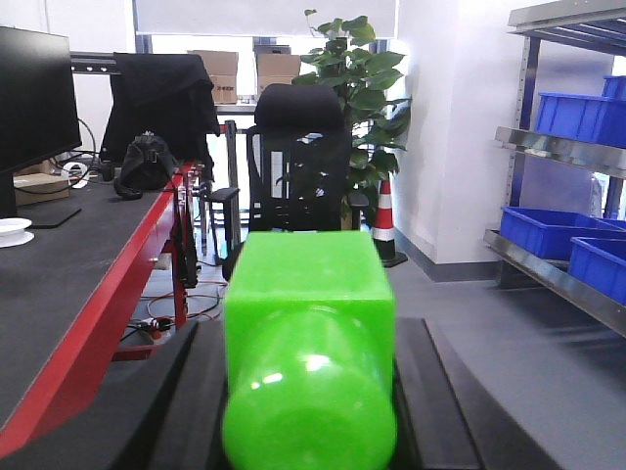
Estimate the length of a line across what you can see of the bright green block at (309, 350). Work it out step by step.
True size ≈ 3.0 cm
Endpoints: (226, 350), (394, 350)
Apparent size = 394 − 226 = 168 px
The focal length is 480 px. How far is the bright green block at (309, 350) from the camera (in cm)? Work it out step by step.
Distance from the camera = focal length × true size ÷ apparent size = 480 × 3.0 ÷ 168 = 8.6 cm
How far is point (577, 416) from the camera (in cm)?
161.4
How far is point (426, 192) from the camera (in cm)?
266.7
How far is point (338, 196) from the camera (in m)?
2.104
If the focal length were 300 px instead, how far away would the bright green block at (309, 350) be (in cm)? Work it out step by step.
Distance from the camera = focal length × true size ÷ apparent size = 300 × 3.0 ÷ 168 = 5.4 cm
